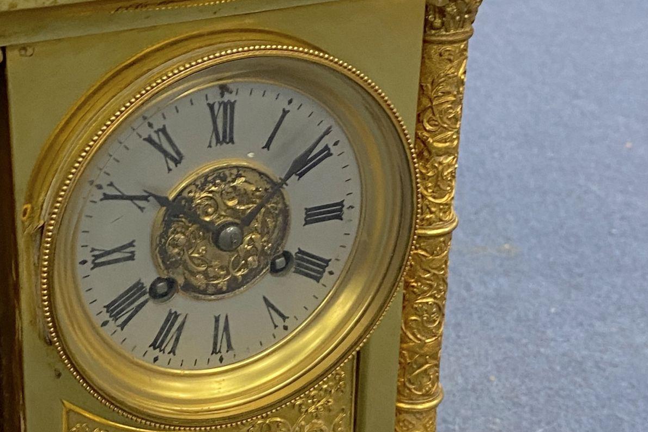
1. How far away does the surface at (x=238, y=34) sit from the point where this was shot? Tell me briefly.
Estimated at 596 mm.
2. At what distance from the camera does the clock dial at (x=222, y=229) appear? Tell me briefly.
About 618 mm.
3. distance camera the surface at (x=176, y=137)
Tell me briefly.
Roughly 602 mm from the viewpoint.
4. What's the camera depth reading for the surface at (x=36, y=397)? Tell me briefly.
618 mm.
